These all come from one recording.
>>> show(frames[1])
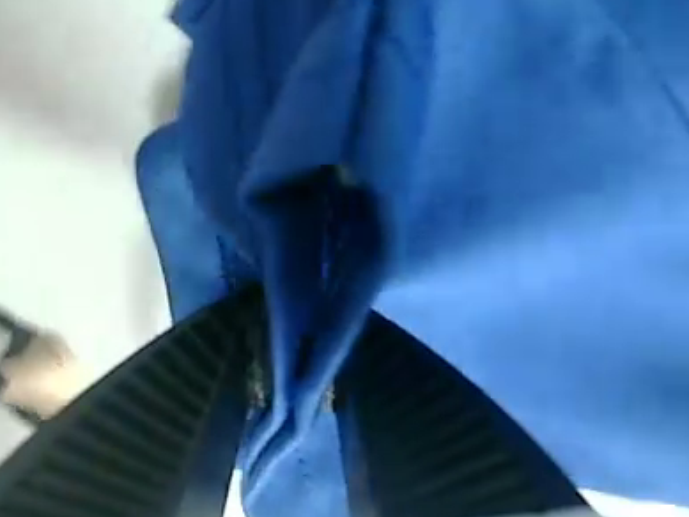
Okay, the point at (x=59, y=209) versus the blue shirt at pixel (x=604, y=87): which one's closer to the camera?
the blue shirt at pixel (x=604, y=87)

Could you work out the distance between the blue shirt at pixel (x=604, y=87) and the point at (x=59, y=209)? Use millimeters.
100 millimetres

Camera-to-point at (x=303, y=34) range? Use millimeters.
117 millimetres

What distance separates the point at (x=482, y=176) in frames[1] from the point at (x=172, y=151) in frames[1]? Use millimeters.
52 millimetres

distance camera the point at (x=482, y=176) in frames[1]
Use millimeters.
128 millimetres

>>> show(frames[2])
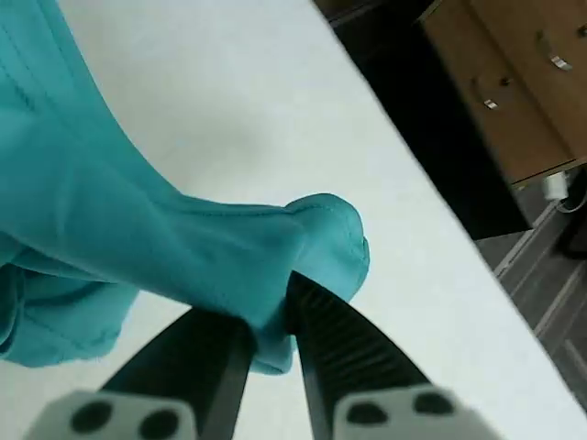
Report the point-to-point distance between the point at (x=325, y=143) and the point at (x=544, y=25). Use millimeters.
972 millimetres

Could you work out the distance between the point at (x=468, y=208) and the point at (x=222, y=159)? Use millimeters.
1010 millimetres

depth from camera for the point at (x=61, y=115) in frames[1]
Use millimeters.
138 millimetres

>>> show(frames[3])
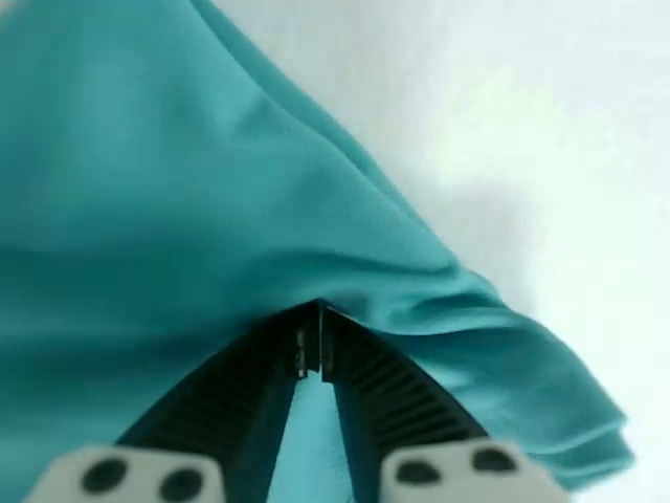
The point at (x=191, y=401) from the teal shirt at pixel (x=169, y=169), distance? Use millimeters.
63 millimetres

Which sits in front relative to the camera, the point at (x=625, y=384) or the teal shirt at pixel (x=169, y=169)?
the teal shirt at pixel (x=169, y=169)

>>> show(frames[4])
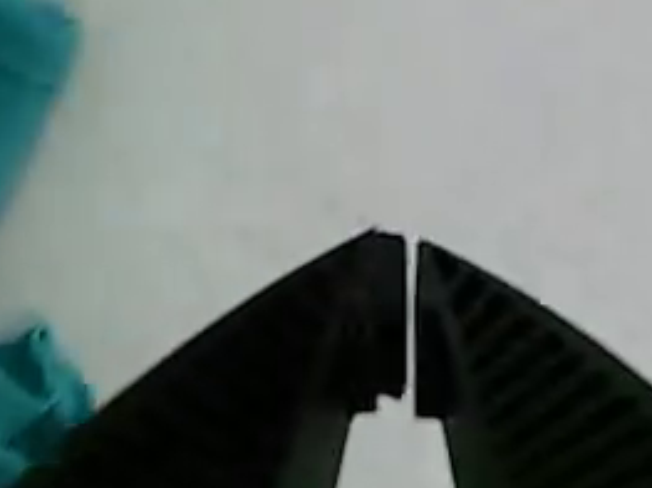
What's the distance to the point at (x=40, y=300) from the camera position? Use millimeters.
279 millimetres

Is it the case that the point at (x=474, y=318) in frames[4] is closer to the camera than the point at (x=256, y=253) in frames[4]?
yes

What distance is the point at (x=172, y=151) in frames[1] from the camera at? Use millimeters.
135 millimetres

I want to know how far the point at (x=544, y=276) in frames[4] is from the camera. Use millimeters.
253 millimetres

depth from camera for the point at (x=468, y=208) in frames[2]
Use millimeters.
1152 millimetres

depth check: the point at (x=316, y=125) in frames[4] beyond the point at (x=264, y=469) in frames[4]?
yes

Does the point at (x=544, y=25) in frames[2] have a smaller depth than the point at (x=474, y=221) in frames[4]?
no

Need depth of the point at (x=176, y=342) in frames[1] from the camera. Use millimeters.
114 millimetres

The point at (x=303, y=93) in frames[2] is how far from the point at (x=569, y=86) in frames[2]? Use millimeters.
970 millimetres

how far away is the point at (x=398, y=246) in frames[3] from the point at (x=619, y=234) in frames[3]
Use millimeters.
74 millimetres

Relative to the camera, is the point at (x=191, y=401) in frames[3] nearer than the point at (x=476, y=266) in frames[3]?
yes

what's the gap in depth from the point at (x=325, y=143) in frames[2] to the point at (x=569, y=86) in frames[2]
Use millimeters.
675 millimetres

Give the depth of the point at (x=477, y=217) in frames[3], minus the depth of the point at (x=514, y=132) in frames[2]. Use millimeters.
-1008 millimetres

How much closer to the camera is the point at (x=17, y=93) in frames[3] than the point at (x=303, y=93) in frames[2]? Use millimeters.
222 millimetres

